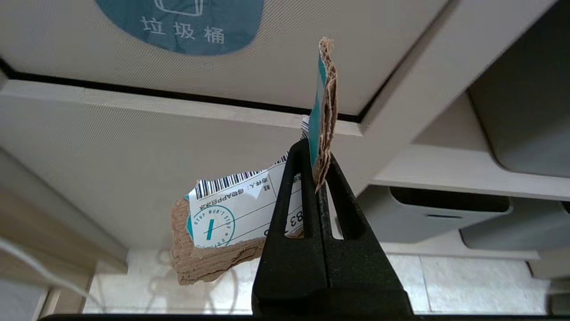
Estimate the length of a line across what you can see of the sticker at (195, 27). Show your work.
Actual size ≈ 8.8 cm
Edge pixels: (120, 27), (258, 27)
Size in pixels = 258 - 120 = 138 px
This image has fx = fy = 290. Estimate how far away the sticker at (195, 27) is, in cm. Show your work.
Depth = focal length × actual size / size in pixels = 290 × 8.8 / 138 = 18.5 cm
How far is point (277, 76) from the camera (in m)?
0.228
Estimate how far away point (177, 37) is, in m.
0.191
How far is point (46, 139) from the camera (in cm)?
27.1
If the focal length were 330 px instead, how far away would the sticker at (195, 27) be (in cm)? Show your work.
Depth = focal length × actual size / size in pixels = 330 × 8.8 / 138 = 21.0 cm
